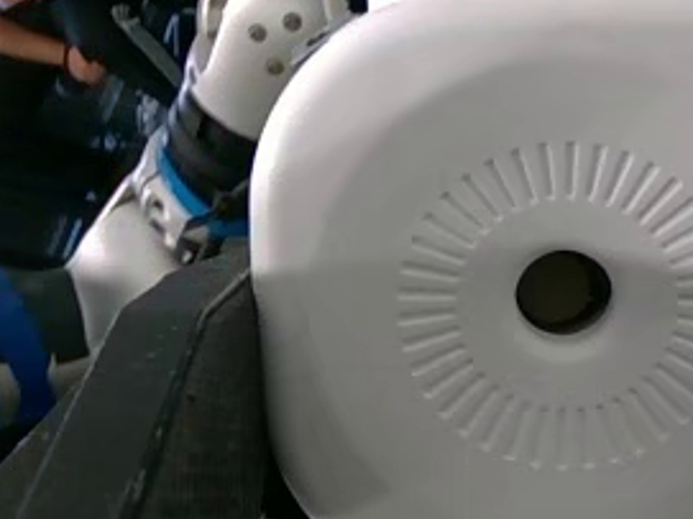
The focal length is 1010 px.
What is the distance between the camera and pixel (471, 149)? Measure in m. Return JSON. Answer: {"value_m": 0.083}
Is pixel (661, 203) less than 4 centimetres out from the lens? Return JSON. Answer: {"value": false}
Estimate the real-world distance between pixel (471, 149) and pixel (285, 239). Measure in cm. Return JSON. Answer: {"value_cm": 1.8}
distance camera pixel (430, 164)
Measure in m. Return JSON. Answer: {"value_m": 0.084}
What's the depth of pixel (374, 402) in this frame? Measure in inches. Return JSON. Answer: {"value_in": 3.6}
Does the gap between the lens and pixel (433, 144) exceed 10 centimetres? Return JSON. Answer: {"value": false}
